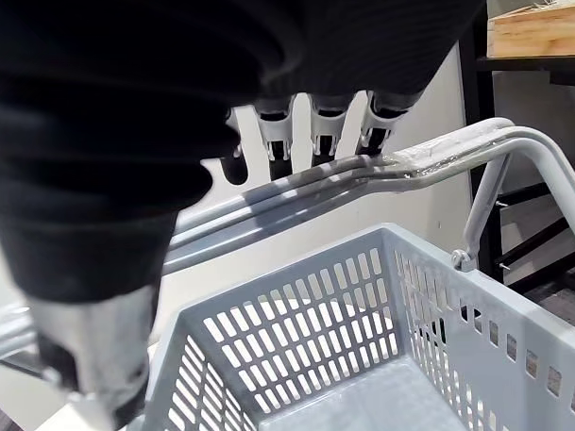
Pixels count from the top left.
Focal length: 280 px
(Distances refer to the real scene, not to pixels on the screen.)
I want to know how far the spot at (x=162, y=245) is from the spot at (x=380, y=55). Around 2.7 inches
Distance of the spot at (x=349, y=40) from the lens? Around 2.5 inches
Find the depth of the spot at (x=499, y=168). Around 5.9 inches
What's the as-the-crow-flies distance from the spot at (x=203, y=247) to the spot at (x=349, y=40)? Around 3.4 inches
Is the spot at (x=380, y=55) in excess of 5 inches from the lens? No
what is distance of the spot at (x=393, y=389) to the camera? Around 13.7 inches
